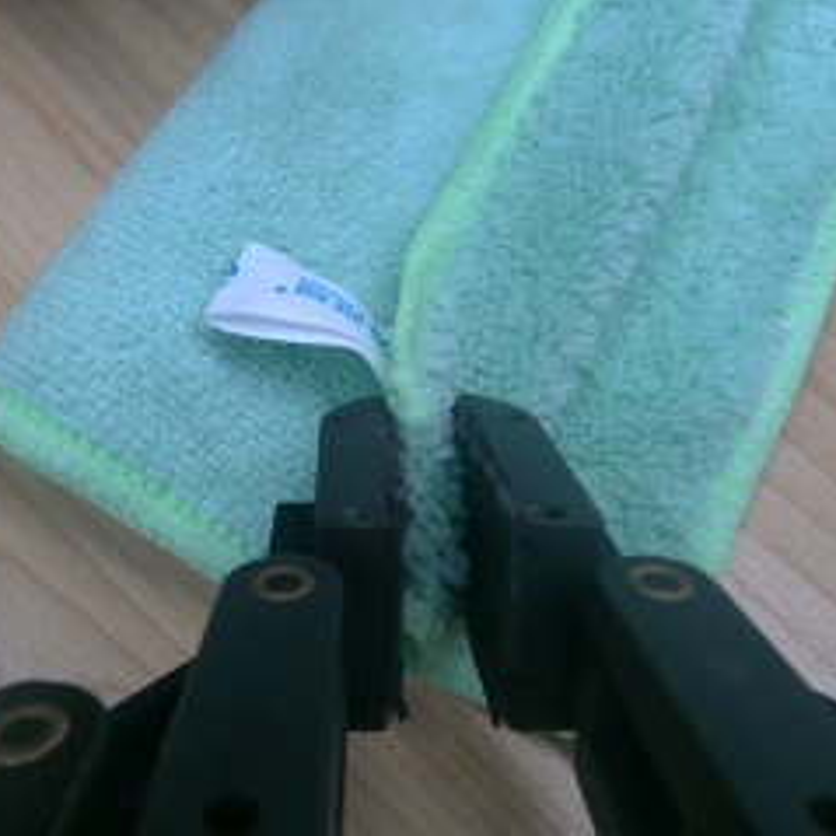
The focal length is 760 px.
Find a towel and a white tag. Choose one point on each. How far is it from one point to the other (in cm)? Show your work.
Towel: pixel (571, 173), depth ≈ 12.8 cm
White tag: pixel (278, 302), depth ≈ 11.4 cm
Offset in the image plane ≈ 5.4 cm
Depth offset = 12.8 − 11.4 = 1.4 cm
Total distance = √(offset in the image plane² + depth offset²) = √(5.4² + 1.4²) = 5.6 cm
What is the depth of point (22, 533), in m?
0.126
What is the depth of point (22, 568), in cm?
12.4
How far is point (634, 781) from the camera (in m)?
0.062
